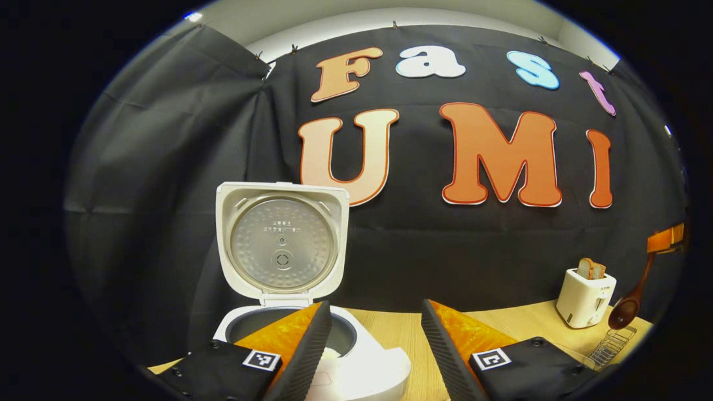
At what distance from the camera does the spot at (418, 106) appear (meters)? Number only.
Answer:
0.530
At what distance from the camera does the spot at (492, 245) appear (meters)? Number only.
Answer:
0.461
At what distance from the camera does the spot at (335, 94) appear (meters)? Number only.
Answer:
0.657
At what distance from the camera does the spot at (329, 258) appear (meters)? Number only.
Answer:
0.393
